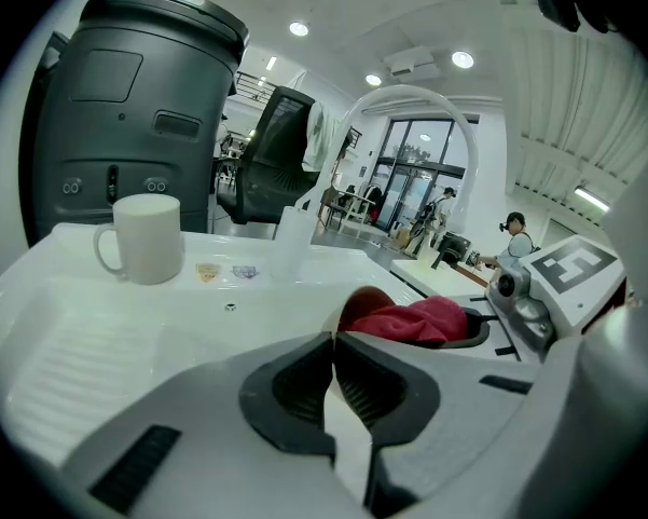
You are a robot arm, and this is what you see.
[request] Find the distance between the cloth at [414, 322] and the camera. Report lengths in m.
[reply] 0.114 m
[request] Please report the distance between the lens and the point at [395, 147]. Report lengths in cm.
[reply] 481.1 cm
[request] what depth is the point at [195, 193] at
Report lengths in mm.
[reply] 396 mm
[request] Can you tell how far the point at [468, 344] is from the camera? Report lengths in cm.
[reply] 8.5 cm
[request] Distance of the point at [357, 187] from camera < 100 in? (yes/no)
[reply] no
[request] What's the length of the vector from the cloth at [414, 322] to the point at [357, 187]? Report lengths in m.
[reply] 6.095 m
